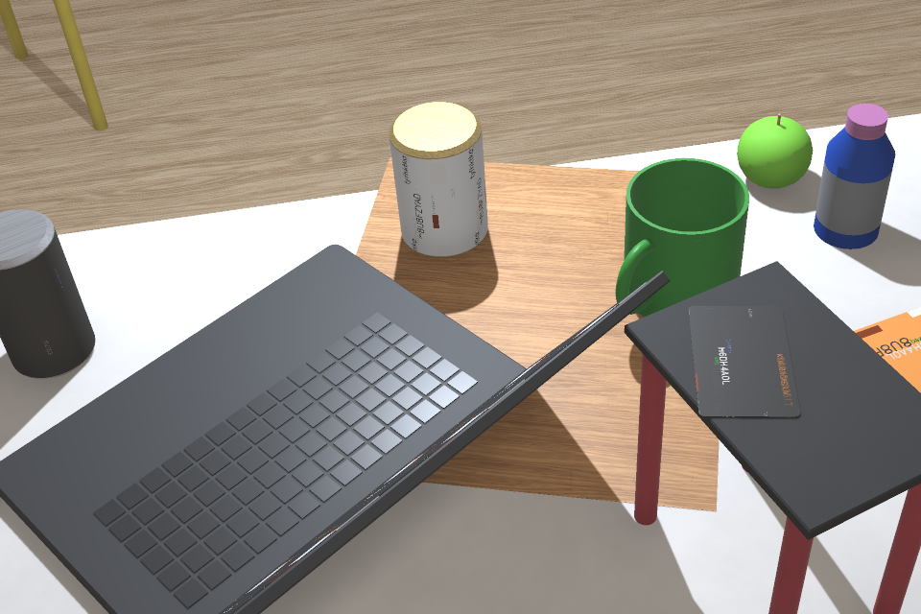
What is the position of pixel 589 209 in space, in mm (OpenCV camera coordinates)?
(111, -84, 1081)

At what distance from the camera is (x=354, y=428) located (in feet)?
2.96

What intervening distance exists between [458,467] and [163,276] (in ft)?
1.08

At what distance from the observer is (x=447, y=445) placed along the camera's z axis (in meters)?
0.67

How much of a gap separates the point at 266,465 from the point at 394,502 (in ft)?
0.84

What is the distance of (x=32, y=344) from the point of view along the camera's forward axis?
0.94 meters

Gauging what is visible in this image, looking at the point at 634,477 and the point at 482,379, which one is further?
the point at 482,379

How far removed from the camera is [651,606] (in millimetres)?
795

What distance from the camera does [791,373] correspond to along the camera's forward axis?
0.70 meters

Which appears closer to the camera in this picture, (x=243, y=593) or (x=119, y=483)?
(x=243, y=593)

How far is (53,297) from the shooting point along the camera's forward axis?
0.93 metres

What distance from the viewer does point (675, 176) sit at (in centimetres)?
98.0

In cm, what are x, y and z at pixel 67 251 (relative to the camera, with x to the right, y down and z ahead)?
(-33.9, -4.8, 108.6)

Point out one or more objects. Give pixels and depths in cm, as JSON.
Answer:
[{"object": "bottle", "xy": [855, 179], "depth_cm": 97.6}, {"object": "laptop", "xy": [269, 439], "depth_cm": 89.9}]

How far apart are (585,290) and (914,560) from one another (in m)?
0.36

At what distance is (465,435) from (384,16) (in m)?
2.30

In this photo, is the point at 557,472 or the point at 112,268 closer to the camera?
the point at 557,472

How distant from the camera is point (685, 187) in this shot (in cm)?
98.7
